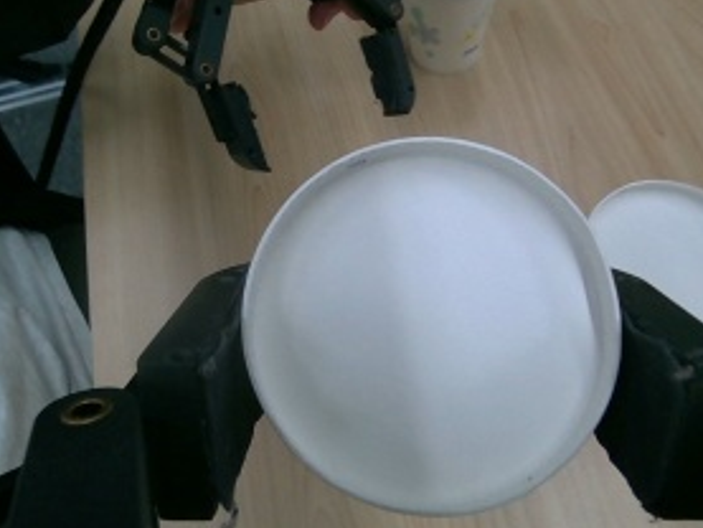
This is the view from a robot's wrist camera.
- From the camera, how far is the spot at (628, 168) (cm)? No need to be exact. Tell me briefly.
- That's 37 cm.
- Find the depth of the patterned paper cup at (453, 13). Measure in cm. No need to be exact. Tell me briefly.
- I'd say 36 cm.
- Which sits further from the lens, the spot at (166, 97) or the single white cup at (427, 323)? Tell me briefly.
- It would be the spot at (166, 97).
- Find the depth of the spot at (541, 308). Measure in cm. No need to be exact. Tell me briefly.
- 7 cm, roughly.
